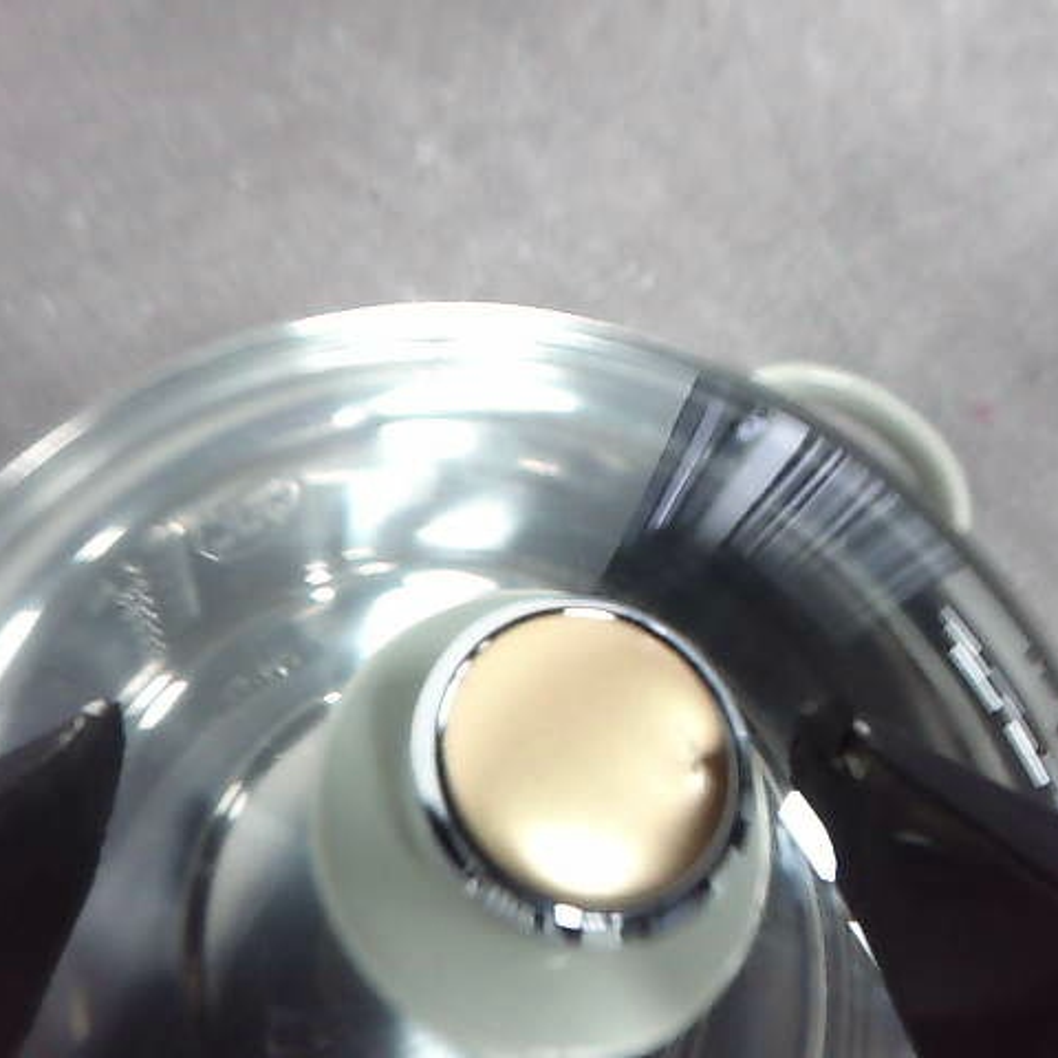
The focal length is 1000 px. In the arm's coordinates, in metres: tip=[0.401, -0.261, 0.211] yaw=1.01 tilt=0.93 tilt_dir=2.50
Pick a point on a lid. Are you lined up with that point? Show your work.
Lid: pixel (210, 549)
Spot straight below the gripper: (459, 746)
Error right in the image ≈ -0.050 m
Error up in the image ≈ 0.070 m
Image right, in the arm's axes = (cos(yaw), sin(yaw)) = (cos(1.01), sin(1.01)) = (0.532, 0.847)
Image up, in the arm's axes = (-sin(yaw), cos(yaw)) = (-0.847, 0.532)
Move = error right * image right + error up * image up = -0.050 * (0.532, 0.847) + 0.070 * (-0.847, 0.532) = (-0.086, -0.005) m
Goal = tip + move = (0.401, -0.261) + (-0.086, -0.005) = (0.315, -0.266) m
Length of the move = sqrt((-0.086)^2 + (-0.005)^2) = 0.086 m
Lined up (within 0.02 m)? 0.086 >= 0.02, so no
